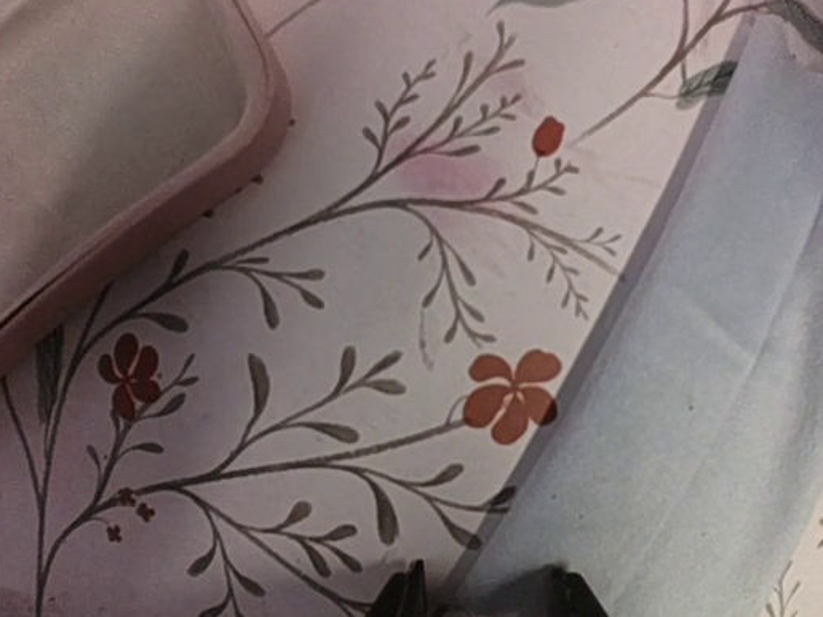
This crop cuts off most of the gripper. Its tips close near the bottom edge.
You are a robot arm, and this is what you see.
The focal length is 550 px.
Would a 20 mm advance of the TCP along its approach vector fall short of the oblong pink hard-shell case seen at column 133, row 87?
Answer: Yes
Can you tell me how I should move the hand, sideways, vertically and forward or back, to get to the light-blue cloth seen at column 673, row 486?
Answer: 37 mm right, 14 mm up, 14 mm forward
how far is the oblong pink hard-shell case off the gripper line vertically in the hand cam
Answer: 92 mm up
